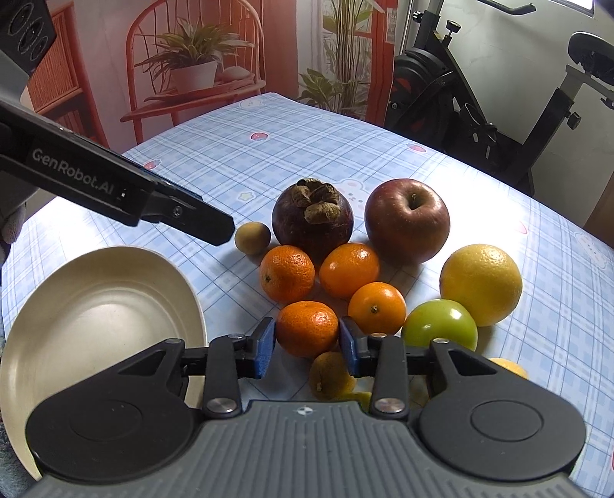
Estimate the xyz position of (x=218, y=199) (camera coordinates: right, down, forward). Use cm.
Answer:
(-8.8, -5.5, 28.3)

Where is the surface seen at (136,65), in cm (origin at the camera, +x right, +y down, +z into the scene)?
(-47.8, -53.3, 57.8)

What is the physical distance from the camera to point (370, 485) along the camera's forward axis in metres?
0.035

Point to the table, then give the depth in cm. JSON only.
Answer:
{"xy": [238, 161], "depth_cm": 33.4}

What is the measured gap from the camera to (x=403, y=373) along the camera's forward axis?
0.070 m

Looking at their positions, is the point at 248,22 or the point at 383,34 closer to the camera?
the point at 248,22

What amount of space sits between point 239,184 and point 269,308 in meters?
0.161

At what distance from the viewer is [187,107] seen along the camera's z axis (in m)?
0.747

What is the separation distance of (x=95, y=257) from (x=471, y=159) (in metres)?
1.067

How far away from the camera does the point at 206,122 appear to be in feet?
1.446

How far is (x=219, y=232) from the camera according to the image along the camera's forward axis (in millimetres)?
146

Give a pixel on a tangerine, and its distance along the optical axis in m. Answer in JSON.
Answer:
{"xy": [307, 328], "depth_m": 0.130}

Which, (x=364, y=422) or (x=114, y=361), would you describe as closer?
(x=364, y=422)

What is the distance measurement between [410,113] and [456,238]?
1.006 metres

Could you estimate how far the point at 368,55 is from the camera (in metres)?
0.836

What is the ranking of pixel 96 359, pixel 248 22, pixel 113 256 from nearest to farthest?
pixel 96 359 < pixel 113 256 < pixel 248 22

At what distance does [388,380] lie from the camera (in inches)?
2.64

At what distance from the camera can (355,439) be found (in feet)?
0.153

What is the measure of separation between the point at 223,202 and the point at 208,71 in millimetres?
674

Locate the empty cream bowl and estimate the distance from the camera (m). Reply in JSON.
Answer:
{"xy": [100, 318], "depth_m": 0.178}
